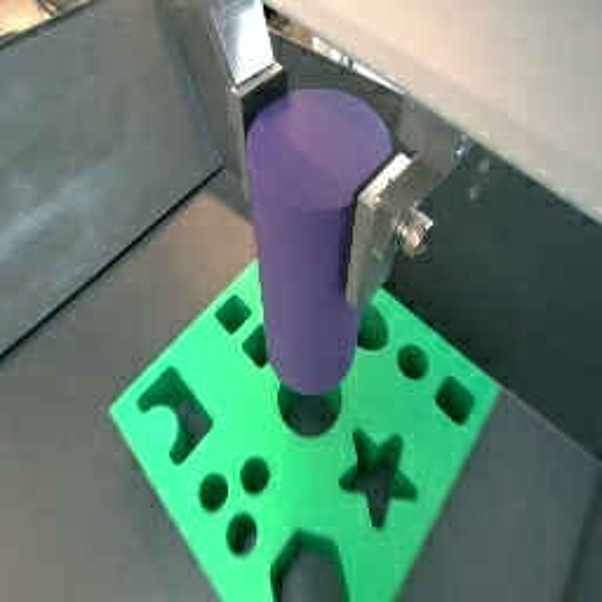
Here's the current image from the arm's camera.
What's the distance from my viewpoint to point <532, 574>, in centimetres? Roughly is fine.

approx. 28 cm

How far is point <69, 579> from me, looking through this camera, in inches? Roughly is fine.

approx. 11 in

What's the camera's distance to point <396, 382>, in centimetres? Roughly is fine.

approx. 30 cm

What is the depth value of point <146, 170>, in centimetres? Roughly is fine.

approx. 47 cm

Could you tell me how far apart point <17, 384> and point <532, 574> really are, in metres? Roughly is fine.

approx. 0.49 m

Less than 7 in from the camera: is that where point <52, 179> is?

nope

